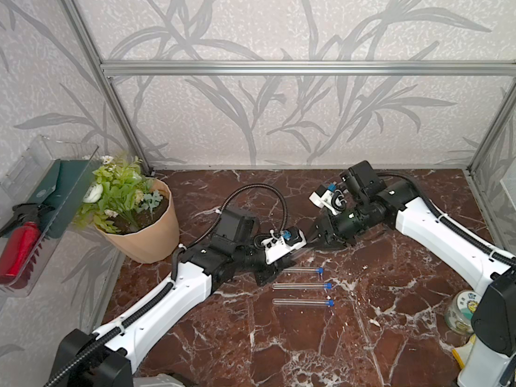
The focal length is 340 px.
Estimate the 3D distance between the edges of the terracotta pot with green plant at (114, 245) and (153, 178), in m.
0.199
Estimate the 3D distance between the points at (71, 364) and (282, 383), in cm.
51.2
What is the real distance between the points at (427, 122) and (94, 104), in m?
1.014
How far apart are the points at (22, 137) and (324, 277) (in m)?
0.779
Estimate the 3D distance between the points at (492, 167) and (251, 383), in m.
1.019
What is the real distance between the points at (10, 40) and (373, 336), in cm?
103.0
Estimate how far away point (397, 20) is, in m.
0.887
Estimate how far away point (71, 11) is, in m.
0.825
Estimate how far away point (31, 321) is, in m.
0.744
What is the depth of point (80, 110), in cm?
91.1
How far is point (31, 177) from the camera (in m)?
0.742
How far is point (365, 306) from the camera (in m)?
0.907
